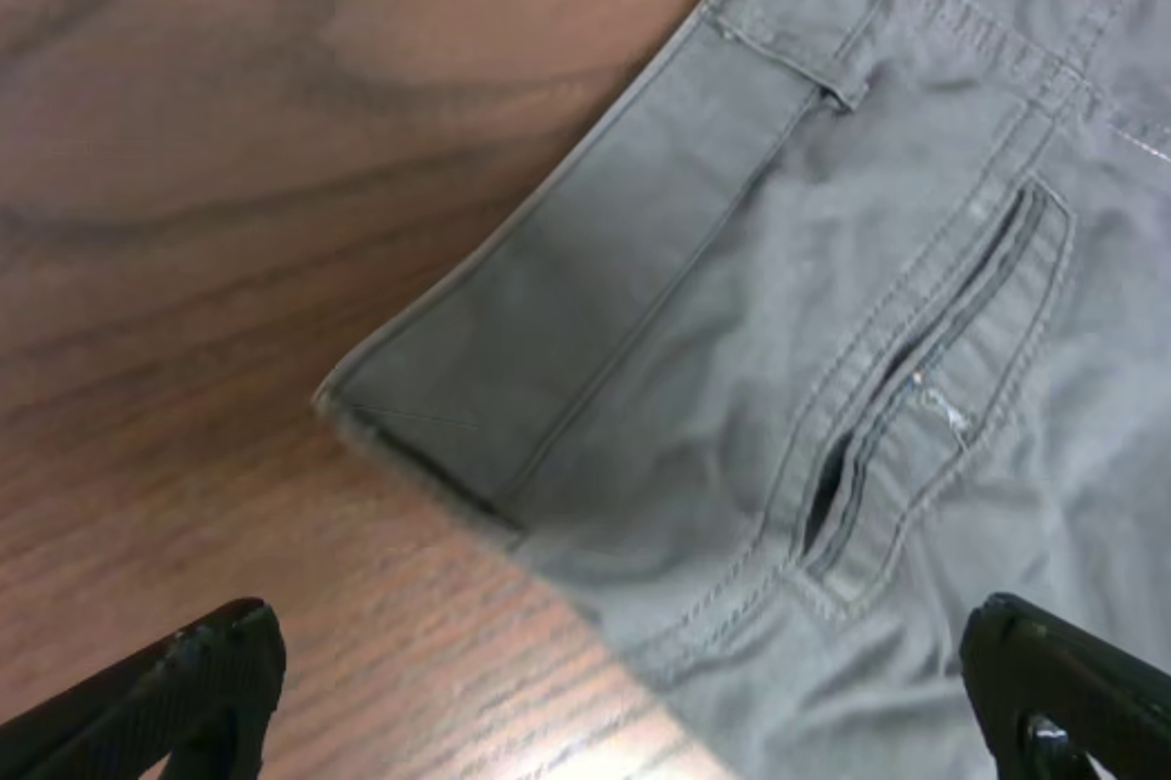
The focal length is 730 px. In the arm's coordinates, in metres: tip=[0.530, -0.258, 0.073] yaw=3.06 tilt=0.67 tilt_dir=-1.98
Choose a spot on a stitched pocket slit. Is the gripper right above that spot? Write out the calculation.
Stitched pocket slit: pixel (917, 392)
Where the gripper would land: (542, 580)
Error right in the picture ≈ 0.098 m
Error up in the picture ≈ 0.048 m
Picture right, in the arm's axes = (cos(yaw), sin(yaw)) = (cos(3.06), sin(3.06)) = (-0.997, 0.082)
Picture up, in the arm's axes = (-sin(yaw), cos(yaw)) = (-0.082, -0.997)
Move = error right · picture right + error up · picture up = 0.098 · (-0.997, 0.082) + 0.048 · (-0.082, -0.997) = (-0.102, -0.040) m
Goal = tip + move = (0.530, -0.258) + (-0.102, -0.040) = (0.428, -0.298) m
Distance to move = √((-0.102)² + (-0.040)²) = 0.110 m
Lined up (within 0.02 m)? 0.110 ≥ 0.02, so no
